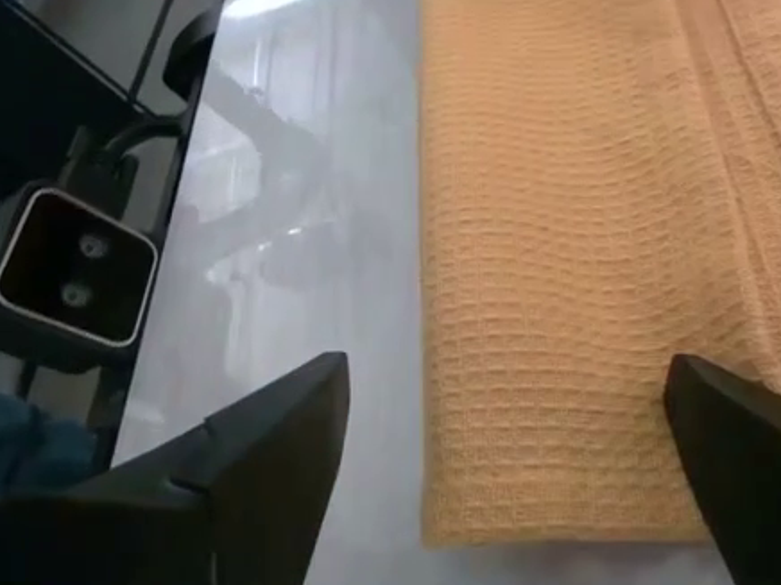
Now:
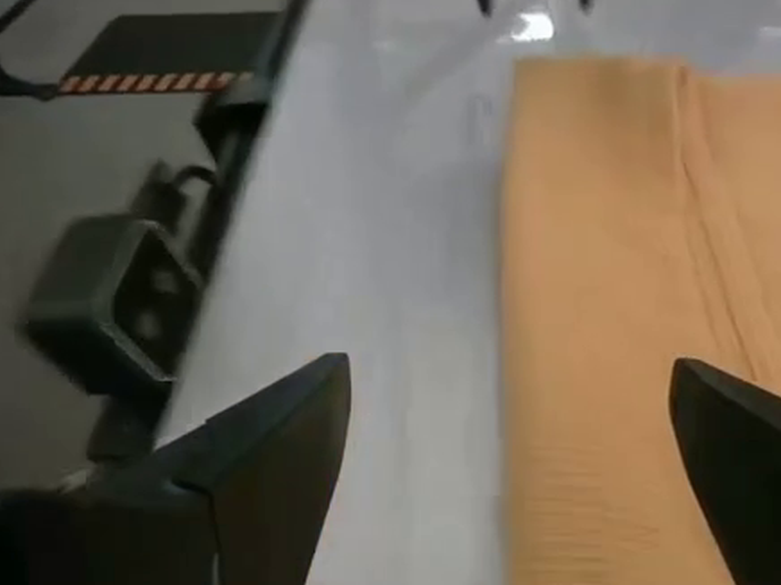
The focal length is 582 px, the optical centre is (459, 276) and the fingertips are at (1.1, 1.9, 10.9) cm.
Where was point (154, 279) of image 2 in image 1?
[83, 246]
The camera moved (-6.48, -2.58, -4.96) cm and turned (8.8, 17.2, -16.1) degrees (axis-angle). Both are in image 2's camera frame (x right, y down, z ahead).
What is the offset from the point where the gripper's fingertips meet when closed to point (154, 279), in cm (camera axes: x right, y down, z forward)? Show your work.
Match in image 1: (83, 246)
Lens distortion: small
Corrected for the turn = (83, 246) rotated by (-8.8, -17.2, 16.1) degrees = (-206, 177)
Disparity in x = -206 - 154 = -360 px
Pixels from centre = -206 - 459 = -665 px
Depth = (focal length * move right - pixels from centre * move ahead) / disparity = (582 * (-6.48) - (-665) * (-4.96)) / (-360) = (-3771.36 - 3298.4) / (-360) = -7069.76 / (-360) = 19.6 cm
Right of the camera = (x - centre x) * depth / focal length = (154 - 459) * 19.6 / 582 = -10.3 cm
Down from the camera = (y - centre y) * depth / focal length = (279 - 276) * 19.6 / 582 = 0.1 cm
Offset = (right, down, depth) - fingertips = (-10.3, 0.1, 19.6) - (1.1, 1.9, 10.9) = (-11.4, -1.8, 8.7) cm
If I closed now, would that point be between the fingertips? no
